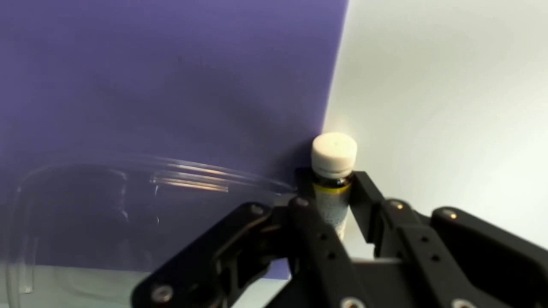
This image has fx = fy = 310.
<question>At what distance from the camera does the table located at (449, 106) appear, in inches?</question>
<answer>6.5</answer>
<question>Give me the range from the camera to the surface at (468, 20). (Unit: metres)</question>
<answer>0.138</answer>
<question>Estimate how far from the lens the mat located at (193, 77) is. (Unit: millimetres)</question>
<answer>150</answer>
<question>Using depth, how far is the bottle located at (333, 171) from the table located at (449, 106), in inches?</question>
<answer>2.8</answer>
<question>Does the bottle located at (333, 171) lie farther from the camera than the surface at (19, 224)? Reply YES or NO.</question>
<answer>NO</answer>
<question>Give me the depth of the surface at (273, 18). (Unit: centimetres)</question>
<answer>13.5</answer>
